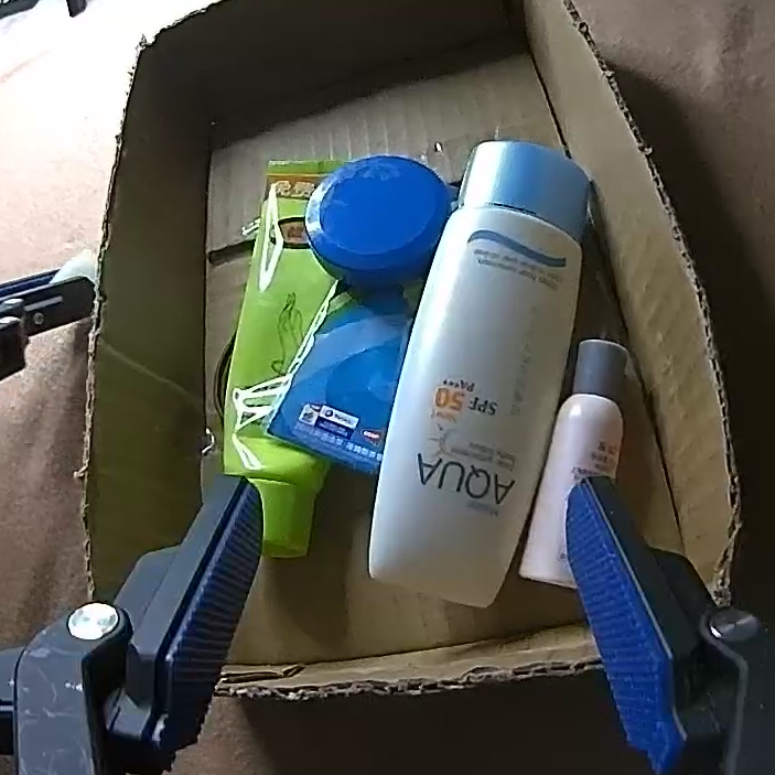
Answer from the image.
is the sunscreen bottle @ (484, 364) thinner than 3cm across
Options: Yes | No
No
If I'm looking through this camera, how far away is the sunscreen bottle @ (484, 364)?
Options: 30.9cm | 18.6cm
18.6cm
